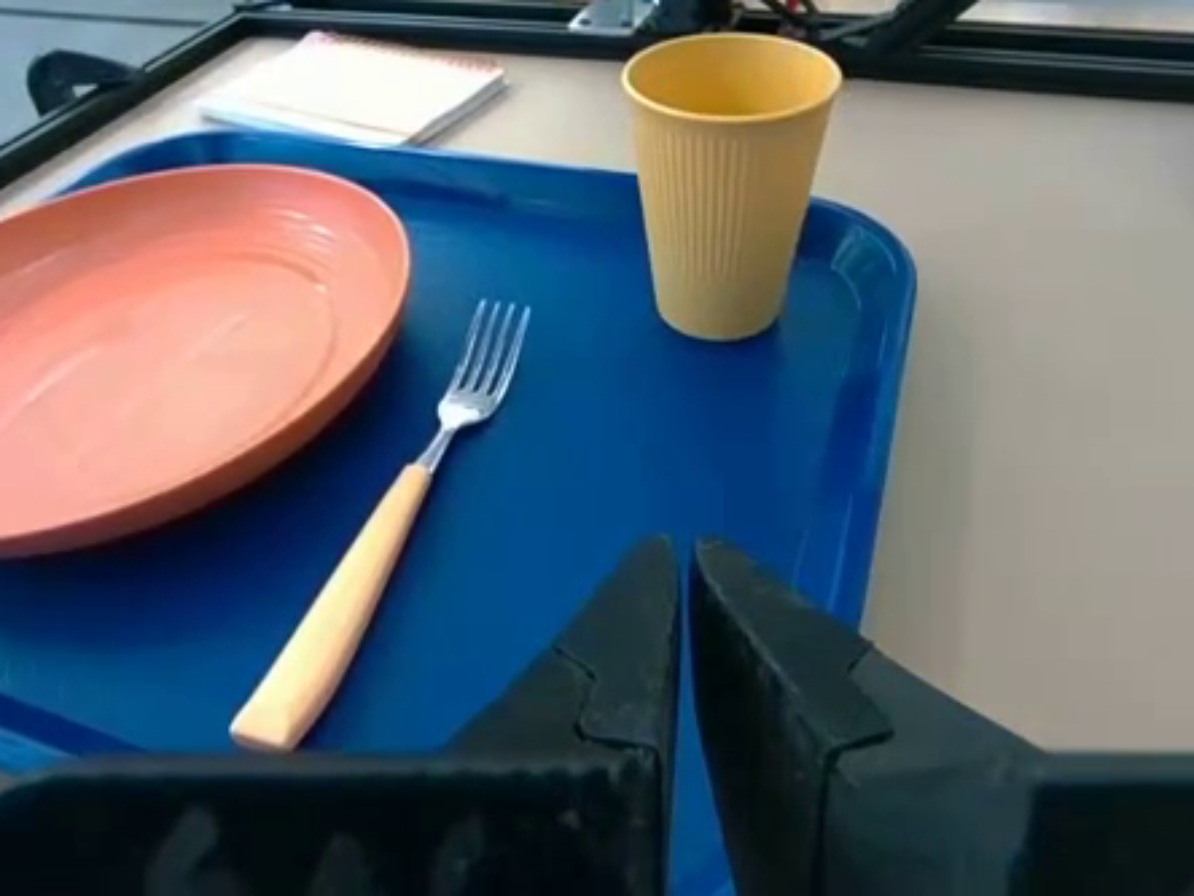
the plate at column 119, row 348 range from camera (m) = 0.405
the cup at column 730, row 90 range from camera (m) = 0.374
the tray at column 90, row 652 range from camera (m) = 0.287
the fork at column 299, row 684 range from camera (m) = 0.263
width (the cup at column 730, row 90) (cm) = 6.9
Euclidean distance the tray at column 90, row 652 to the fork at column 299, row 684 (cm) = 8.2
